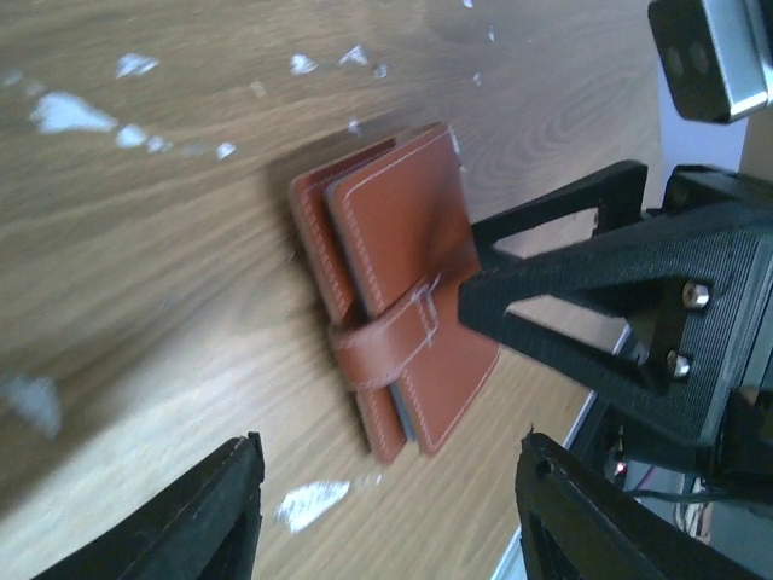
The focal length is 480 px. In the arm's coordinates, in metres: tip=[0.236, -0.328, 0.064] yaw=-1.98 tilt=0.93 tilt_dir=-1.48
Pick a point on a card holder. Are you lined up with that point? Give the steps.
Card holder: pixel (379, 214)
Going straight down, the gripper lands at: (239, 414)
Offset right in the image: about 0.036 m
Offset up in the image: about 0.056 m
Image right, in the arm's axes = (cos(yaw), sin(yaw)) = (cos(-1.98), sin(-1.98)) = (-0.398, -0.917)
Image up, in the arm's axes = (-sin(yaw), cos(yaw)) = (0.917, -0.398)
Move = offset right * image right + offset up * image up = 0.036 * (-0.398, -0.917) + 0.056 * (0.917, -0.398) = (0.037, -0.055) m
New position = tip + move = (0.236, -0.328) + (0.037, -0.055) = (0.273, -0.383) m
Distance to move = sqrt(0.037^2 + (-0.055)^2) = 0.066 m
Lined up (within 0.02 m)? 0.066 >= 0.02, so no
